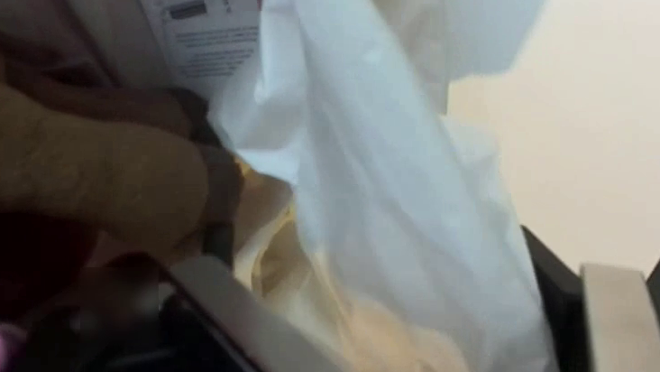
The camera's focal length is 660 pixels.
Guess how far the point at 212,19 is from the lens. Tell me briefly. -> Close to 0.175 m.
i need the depth for the point at 571,97
Tell me briefly. -> That's 0.250 m.
How far does the camera sit from the brown cloth at pixel 52,153? Tell me briefly. -> Looks like 0.127 m.
Relative to the point at 334,34, how far back does the point at 648,210 sit? Tell me briefly. -> About 0.180 m further away.
the depth at the point at 583,253? Tell me briefly. -> The camera is 0.316 m from the point at 583,253.
Of the point at 427,215 and the point at 215,349, which is a longer way from the camera? Tell me briefly. -> That would be the point at 427,215.
I'd like to know the distance between the brown cloth at pixel 52,153 and the point at 583,253. Tell me briefly. -> It's about 0.256 m.
What is the Euclidean distance between the point at 427,215 and the point at 215,349? Tell me briefly. -> Somewhere around 0.053 m.
